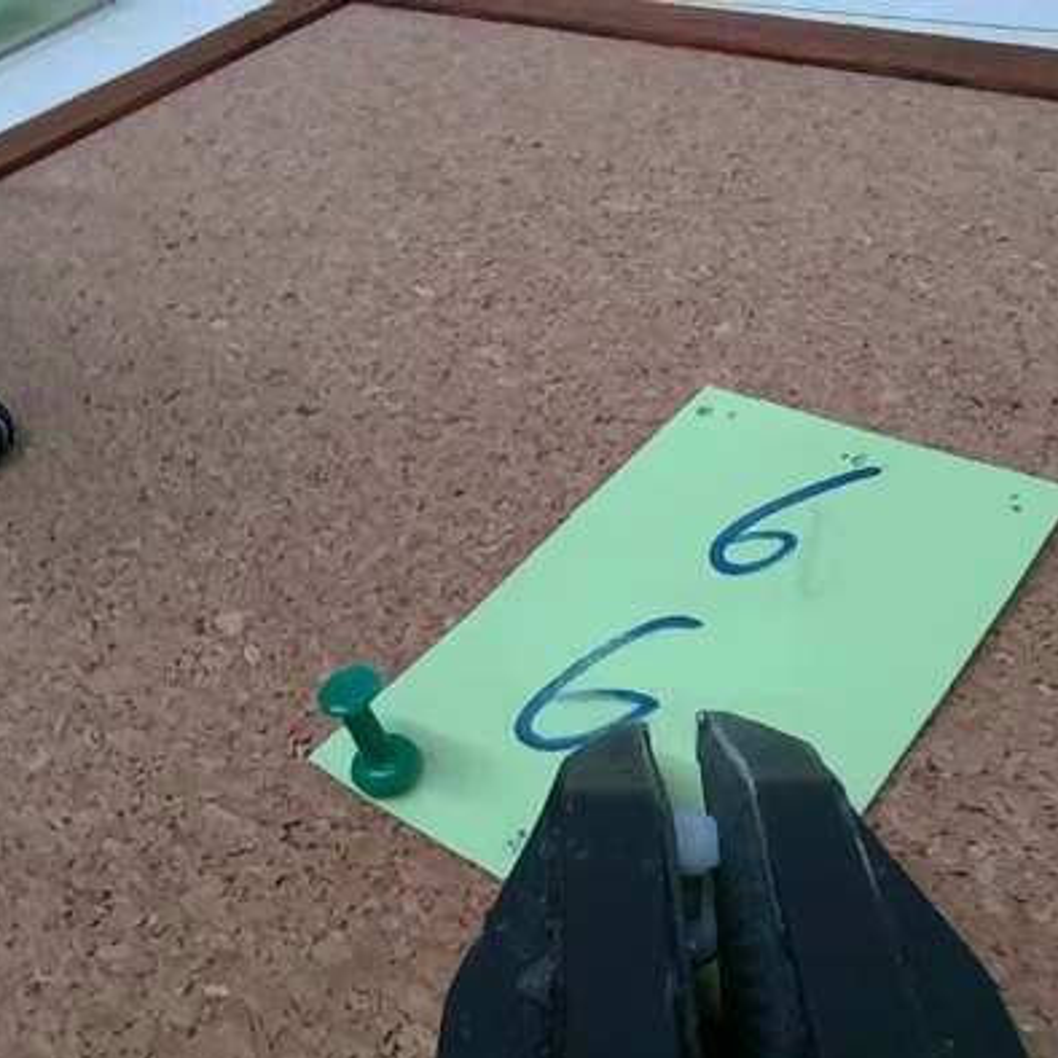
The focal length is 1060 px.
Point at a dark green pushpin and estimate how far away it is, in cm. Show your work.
Pixel: (388, 763)
Edge pixels: (339, 671), (399, 791)
Span in the image = sqrt((399 - 339)^2 + (791 - 671)^2) = 134 px
Actual span ≈ 1.5 cm
Distance = focal length * actual span / span in the image = 1060 * 1.5 / 134 = 11.9 cm
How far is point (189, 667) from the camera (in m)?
0.129
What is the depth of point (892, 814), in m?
0.104
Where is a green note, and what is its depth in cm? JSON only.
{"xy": [793, 570], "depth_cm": 12.7}
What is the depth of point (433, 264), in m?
0.188
